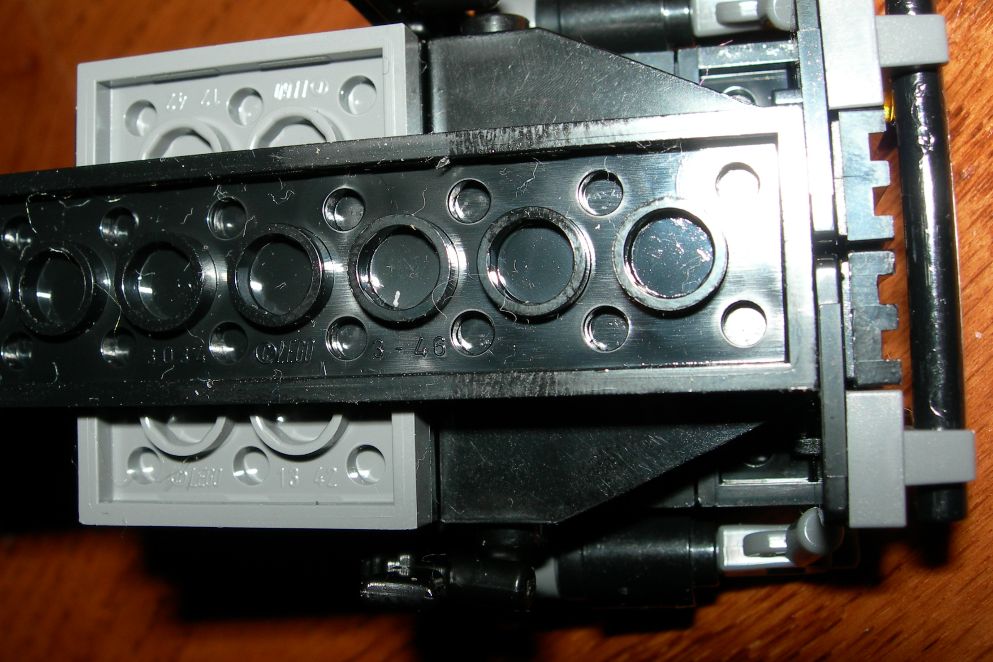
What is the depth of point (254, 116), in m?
0.084
